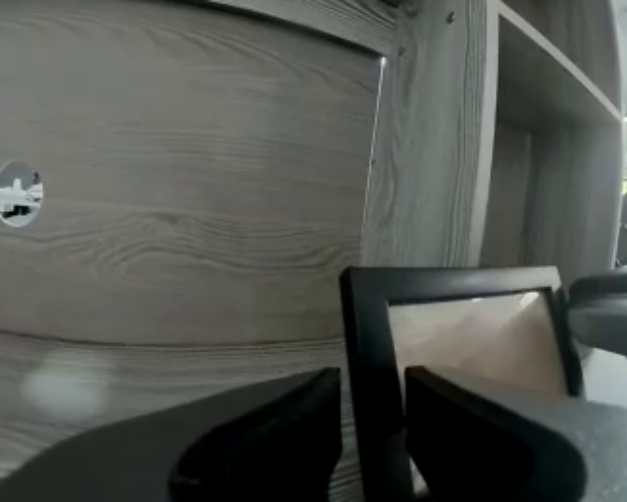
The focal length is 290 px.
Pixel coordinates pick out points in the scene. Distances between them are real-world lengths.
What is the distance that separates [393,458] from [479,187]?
0.463ft

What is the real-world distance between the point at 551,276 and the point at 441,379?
106 mm

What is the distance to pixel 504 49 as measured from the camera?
0.518 ft

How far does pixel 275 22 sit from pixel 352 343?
0.830 feet

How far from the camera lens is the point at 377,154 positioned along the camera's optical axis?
0.810ft

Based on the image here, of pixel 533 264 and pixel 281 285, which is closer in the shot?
pixel 281 285

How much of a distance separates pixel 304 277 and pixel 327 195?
0.076m

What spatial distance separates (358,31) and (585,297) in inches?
10.95

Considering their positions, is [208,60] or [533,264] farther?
[533,264]

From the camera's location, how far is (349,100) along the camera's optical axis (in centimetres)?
24.3

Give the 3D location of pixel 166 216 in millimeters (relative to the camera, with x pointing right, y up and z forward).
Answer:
(-116, 26, 222)

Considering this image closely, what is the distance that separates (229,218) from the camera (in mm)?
236

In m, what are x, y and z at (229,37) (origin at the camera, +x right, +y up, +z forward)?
(-0.075, 0.171, 0.204)

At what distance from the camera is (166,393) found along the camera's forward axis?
0.175m

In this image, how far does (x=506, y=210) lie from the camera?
0.326 metres

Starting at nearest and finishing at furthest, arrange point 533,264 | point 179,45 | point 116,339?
point 179,45
point 116,339
point 533,264

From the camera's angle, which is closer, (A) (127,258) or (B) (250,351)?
(A) (127,258)

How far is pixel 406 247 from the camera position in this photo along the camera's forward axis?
20.2 cm

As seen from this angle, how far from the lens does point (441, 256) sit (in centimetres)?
16.8

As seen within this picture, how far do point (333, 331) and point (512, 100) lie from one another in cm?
30.8

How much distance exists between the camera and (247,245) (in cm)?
24.3

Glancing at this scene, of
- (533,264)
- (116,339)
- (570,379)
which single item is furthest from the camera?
(533,264)

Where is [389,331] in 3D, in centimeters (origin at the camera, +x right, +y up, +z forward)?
(2.9, -3.3, 11.1)
